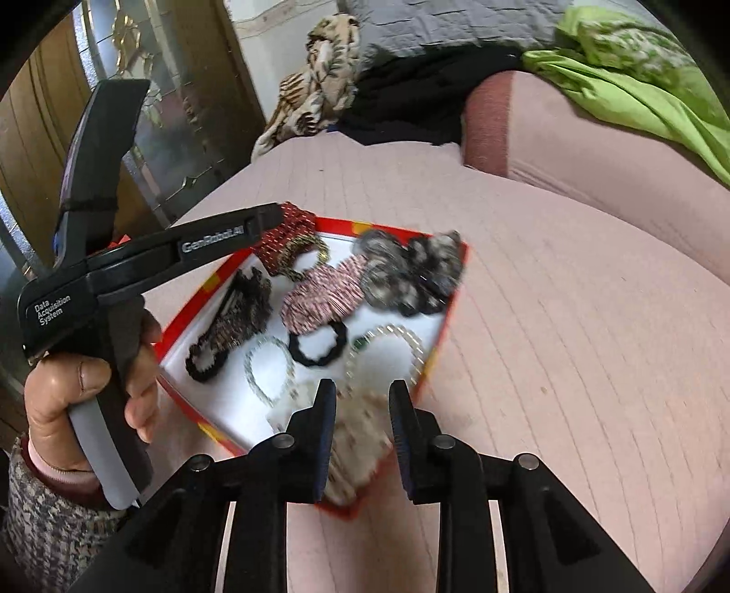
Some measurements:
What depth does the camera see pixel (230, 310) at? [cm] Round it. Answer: About 24 cm from the camera.
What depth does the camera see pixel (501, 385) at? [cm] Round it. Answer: About 20 cm from the camera.
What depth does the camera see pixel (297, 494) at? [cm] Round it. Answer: About 6 cm from the camera.
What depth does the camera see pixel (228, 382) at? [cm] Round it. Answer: About 23 cm from the camera.
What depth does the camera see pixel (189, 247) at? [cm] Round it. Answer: About 9 cm from the camera.
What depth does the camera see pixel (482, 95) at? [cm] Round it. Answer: About 37 cm from the camera.
